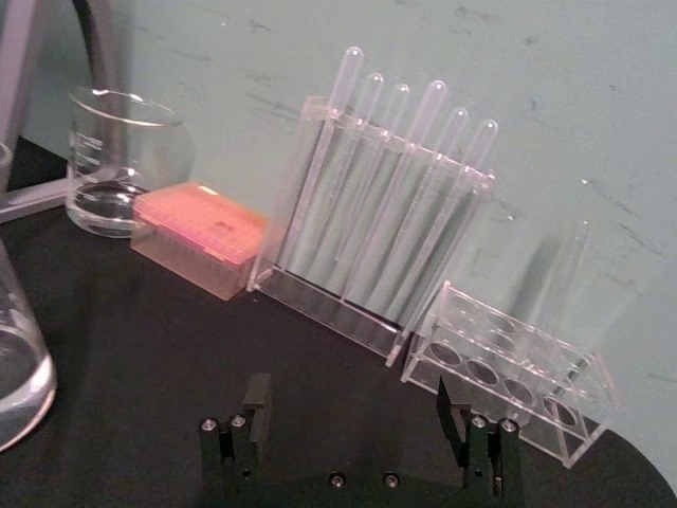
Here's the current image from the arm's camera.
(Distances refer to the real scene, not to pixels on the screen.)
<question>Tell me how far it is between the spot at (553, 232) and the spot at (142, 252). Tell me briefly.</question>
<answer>Somewhere around 37.5 centimetres.</answer>
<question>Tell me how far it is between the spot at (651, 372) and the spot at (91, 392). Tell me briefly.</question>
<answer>Somewhere around 45.7 centimetres.</answer>
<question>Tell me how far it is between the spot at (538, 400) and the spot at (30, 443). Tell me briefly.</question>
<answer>Somewhere around 39.1 centimetres.</answer>
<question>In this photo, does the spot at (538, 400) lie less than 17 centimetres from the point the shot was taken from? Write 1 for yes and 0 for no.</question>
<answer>0</answer>
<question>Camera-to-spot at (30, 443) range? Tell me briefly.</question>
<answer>Looks like 21.8 centimetres.</answer>
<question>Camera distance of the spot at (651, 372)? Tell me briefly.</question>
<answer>About 37.7 centimetres.</answer>
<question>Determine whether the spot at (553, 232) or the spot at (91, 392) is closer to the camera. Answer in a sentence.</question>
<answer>I'd say the spot at (91, 392).</answer>
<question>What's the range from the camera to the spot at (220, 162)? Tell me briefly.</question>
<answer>Looks like 44.1 centimetres.</answer>
